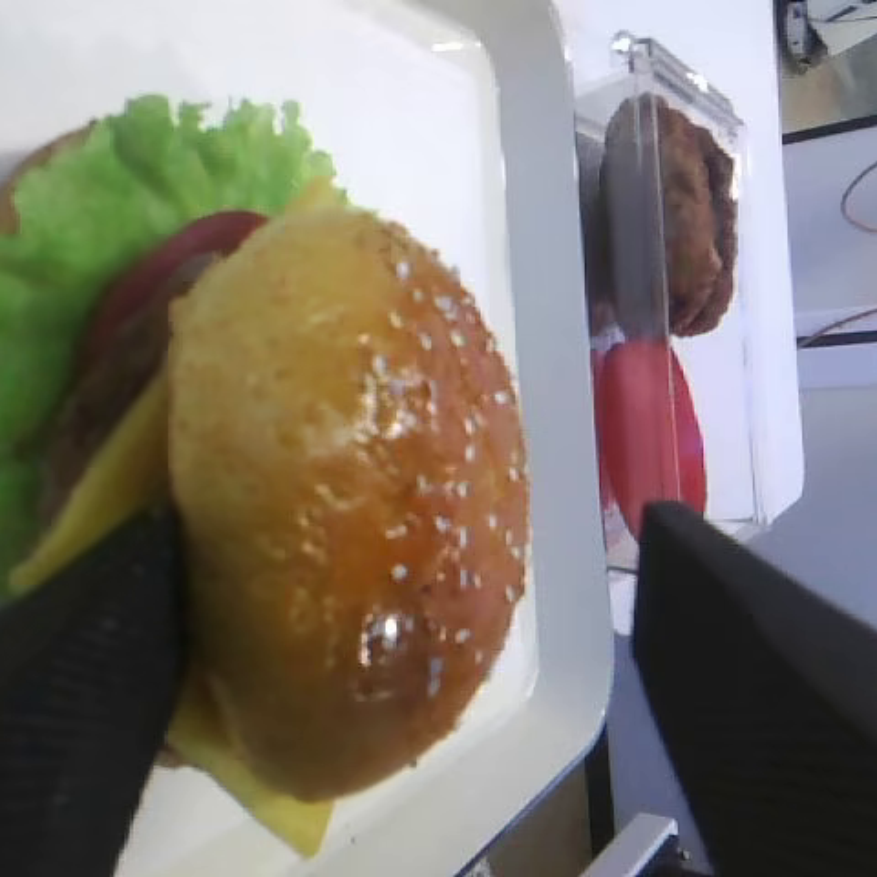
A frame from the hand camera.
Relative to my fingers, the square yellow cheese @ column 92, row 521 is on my left.
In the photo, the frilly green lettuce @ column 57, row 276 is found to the left of the gripper.
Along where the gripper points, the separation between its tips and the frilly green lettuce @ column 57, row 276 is 3.2 centimetres.
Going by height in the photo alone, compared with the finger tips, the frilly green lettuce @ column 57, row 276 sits higher.
